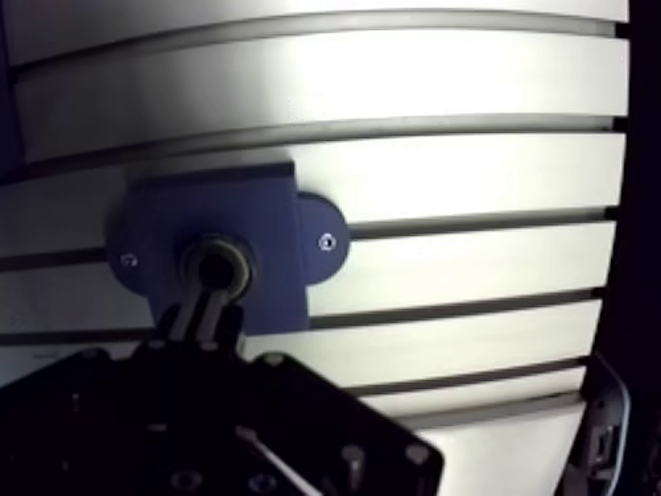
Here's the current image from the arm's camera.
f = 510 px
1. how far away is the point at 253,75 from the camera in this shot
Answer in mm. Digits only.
212
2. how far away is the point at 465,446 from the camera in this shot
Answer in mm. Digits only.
300
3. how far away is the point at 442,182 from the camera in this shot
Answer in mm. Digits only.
238
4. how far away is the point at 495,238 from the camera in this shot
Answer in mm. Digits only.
252
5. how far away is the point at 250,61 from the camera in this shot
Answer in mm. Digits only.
210
